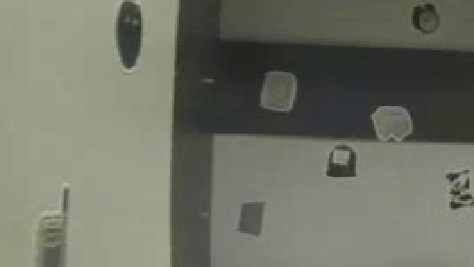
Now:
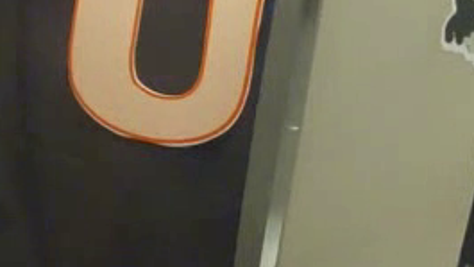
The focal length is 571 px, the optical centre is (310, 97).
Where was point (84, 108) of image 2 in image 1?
hidden
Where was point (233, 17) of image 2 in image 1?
hidden
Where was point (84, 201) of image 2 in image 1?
out of view
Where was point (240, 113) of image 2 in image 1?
hidden
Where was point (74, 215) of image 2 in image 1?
out of view
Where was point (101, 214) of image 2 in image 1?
out of view
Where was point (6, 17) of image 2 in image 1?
out of view
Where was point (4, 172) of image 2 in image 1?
out of view
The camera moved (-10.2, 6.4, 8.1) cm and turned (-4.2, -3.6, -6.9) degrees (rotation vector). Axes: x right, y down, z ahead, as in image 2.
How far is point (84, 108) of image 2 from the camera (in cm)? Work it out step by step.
In image 1: hidden, so can't triangulate
Depth by eye ≈ 70.5 cm
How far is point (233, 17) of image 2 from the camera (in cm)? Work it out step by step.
In image 1: hidden, so can't triangulate
Depth by eye ≈ 68.4 cm
